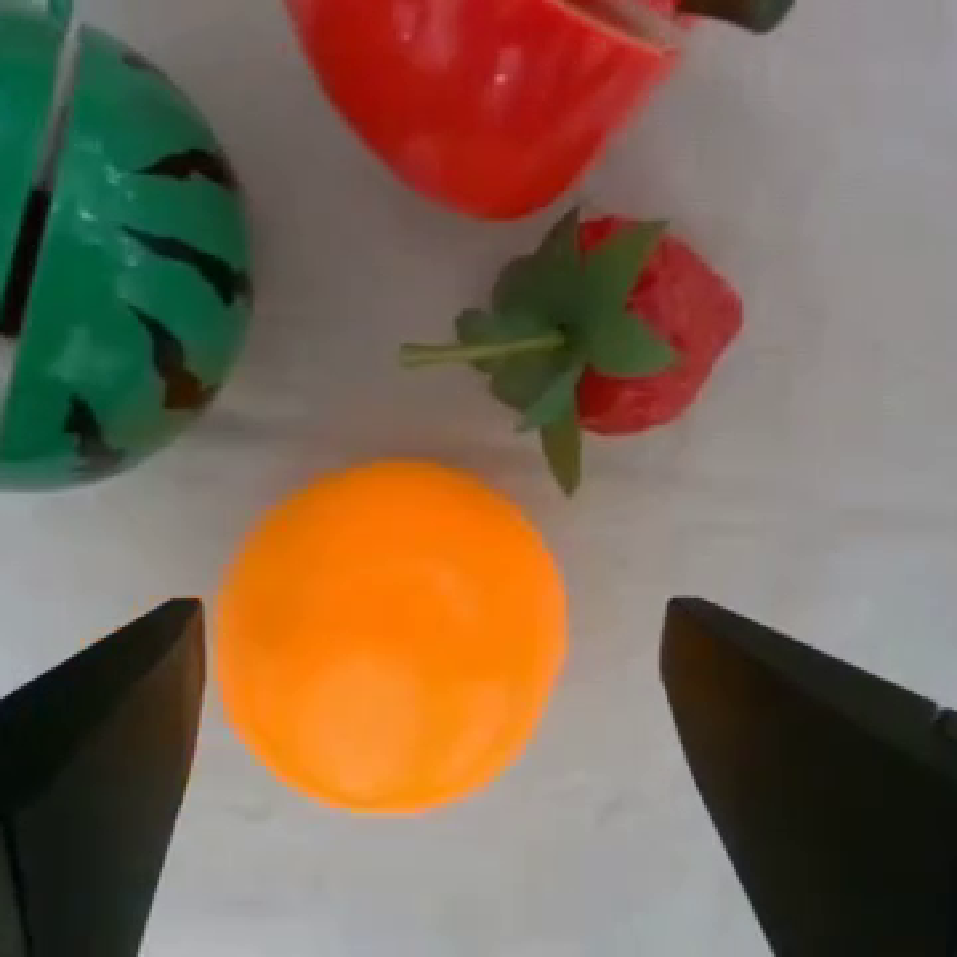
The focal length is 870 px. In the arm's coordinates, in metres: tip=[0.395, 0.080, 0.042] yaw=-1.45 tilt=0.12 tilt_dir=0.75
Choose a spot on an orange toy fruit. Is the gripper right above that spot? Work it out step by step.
Orange toy fruit: at (392, 599)
Where the gripper would land: (448, 605)
Offset right in the image ≈ -0.007 m
Offset up in the image ≈ 0.000 m
Image right, in the arm's axes = (cos(yaw), sin(yaw)) = (cos(-1.45), sin(-1.45)) = (0.121, -0.993)
Image up, in the arm's axes = (-sin(yaw), cos(yaw)) = (0.993, 0.121)
Move = offset right * image right + offset up * image up = -0.007 * (0.121, -0.993) + 0.000 * (0.993, 0.121) = (-0.001, 0.007) m
Target = tip + move = (0.395, 0.080) + (-0.001, 0.007) = (0.394, 0.087) m
Distance to move = sqrt((-0.001)^2 + 0.007^2) = 0.007 m
Lined up (within 0.02 m)? 0.007 < 0.02, so yes
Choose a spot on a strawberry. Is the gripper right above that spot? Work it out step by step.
Strawberry: at (599, 336)
Where the gripper would land: (448, 605)
Offset right in the image ≈ 0.020 m
Offset up in the image ≈ 0.035 m
Image right, in the arm's axes = (cos(yaw), sin(yaw)) = (cos(-1.45), sin(-1.45)) = (0.121, -0.993)
Image up, in the arm's axes = (-sin(yaw), cos(yaw)) = (0.993, 0.121)
Move = offset right * image right + offset up * image up = 0.020 * (0.121, -0.993) + 0.035 * (0.993, 0.121) = (0.037, -0.016) m
Target = tip + move = (0.395, 0.080) + (0.037, -0.016) = (0.432, 0.064) m
Distance to move = sqrt(0.037^2 + (-0.016)^2) = 0.040 m
Lined up (within 0.02 m)? 0.040 >= 0.02, so no
